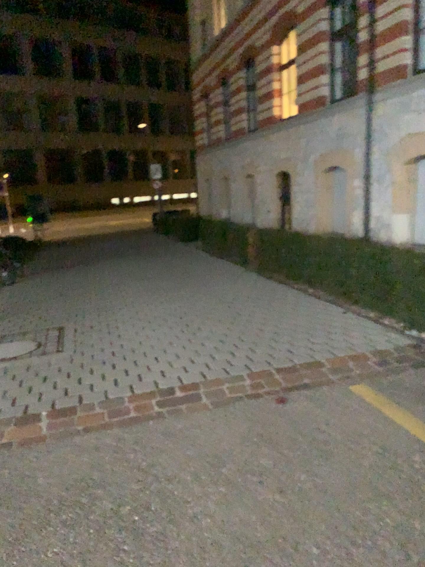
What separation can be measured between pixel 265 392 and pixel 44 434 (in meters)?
1.61

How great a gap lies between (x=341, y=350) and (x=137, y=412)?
1.91 m

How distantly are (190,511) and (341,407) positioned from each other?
1393 millimetres

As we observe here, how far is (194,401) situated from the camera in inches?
138

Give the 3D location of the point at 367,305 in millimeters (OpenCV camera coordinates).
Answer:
(1680, 306, 4988)

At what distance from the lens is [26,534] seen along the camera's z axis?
221 cm

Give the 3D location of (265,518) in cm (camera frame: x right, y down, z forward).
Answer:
(25, 114, 218)

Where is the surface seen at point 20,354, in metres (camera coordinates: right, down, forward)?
(-1.96, 0.79, 4.73)

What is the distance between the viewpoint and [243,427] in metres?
3.04

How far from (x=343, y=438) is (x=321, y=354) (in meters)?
1.35

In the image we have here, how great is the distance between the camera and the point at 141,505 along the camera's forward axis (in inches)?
92.3

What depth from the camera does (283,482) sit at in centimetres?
243

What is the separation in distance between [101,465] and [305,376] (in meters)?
1.75

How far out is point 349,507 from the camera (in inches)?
87.0

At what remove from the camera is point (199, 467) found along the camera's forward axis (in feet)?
8.61

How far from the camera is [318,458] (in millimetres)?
2619

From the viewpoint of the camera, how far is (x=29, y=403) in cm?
364
